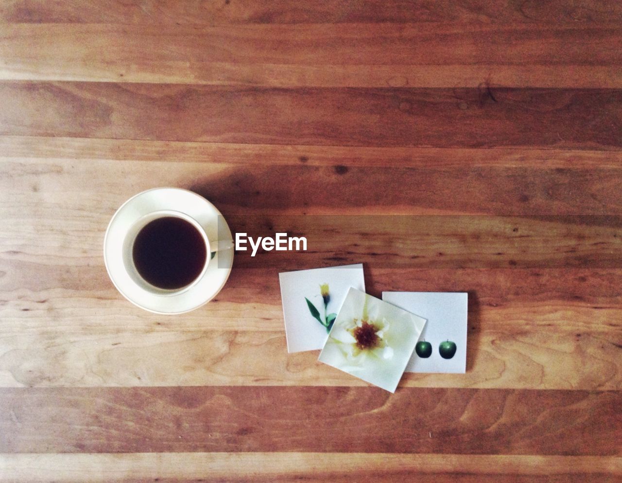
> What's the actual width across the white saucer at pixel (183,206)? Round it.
about 0.15 m
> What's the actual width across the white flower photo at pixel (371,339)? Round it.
about 0.10 m
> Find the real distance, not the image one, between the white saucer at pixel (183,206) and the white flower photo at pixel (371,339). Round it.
about 0.27 m
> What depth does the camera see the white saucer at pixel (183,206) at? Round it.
about 0.62 m
